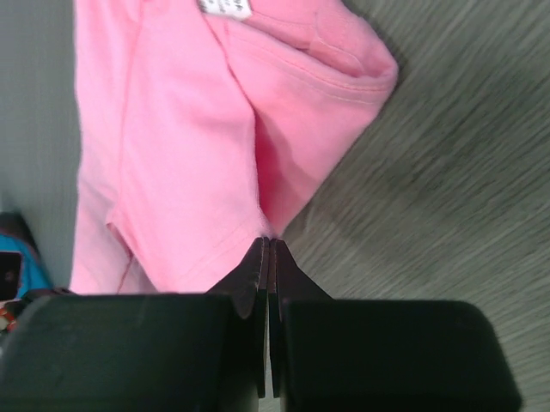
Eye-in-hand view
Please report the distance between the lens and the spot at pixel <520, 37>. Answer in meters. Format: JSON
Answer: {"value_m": 0.110}
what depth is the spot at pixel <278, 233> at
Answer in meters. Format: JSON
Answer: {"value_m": 0.201}
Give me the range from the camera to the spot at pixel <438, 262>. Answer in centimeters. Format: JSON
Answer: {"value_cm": 15.1}
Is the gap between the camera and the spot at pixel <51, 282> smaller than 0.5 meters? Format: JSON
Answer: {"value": false}
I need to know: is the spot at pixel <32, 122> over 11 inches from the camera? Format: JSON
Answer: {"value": true}
